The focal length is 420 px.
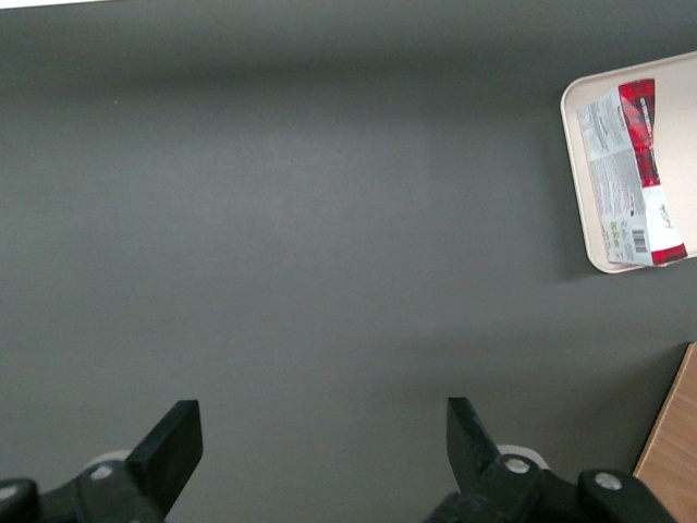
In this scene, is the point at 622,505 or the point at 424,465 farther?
the point at 424,465

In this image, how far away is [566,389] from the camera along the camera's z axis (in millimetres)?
598

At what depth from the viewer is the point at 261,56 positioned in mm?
585

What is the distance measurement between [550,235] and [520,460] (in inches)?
21.36

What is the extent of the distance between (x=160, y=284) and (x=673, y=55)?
2.536 feet

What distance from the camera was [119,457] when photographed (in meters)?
0.632

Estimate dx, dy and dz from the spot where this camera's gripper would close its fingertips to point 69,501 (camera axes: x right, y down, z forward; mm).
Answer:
(-53, 2, -66)

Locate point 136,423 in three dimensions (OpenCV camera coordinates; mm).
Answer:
(-322, 234, 629)

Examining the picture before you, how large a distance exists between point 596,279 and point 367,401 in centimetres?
36.5

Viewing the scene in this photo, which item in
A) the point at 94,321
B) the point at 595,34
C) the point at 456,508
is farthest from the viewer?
the point at 94,321

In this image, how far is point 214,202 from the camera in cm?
60.1

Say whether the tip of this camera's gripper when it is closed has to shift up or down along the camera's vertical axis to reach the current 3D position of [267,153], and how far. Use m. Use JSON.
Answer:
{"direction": "up", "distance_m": 0.213}

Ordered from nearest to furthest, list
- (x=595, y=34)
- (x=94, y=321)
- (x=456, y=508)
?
(x=456, y=508)
(x=595, y=34)
(x=94, y=321)

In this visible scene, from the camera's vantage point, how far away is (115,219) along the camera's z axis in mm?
608

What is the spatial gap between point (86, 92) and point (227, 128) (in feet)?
0.686

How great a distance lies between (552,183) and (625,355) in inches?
10.39

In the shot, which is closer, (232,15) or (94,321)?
(232,15)

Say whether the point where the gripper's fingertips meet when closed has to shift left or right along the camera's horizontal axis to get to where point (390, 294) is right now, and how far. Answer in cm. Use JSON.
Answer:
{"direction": "right", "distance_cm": 6.7}

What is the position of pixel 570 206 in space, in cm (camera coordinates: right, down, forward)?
(30.2, -8.4, 58.1)

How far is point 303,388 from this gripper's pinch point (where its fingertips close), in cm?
47.1

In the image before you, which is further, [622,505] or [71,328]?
[71,328]

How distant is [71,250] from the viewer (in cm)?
61.4

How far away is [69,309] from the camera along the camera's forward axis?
620 millimetres

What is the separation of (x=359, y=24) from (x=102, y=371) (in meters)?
0.621

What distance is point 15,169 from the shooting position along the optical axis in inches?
23.97

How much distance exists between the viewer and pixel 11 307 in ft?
2.046

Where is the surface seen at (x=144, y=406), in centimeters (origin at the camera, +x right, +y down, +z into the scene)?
(-30.9, 20.9, 62.6)
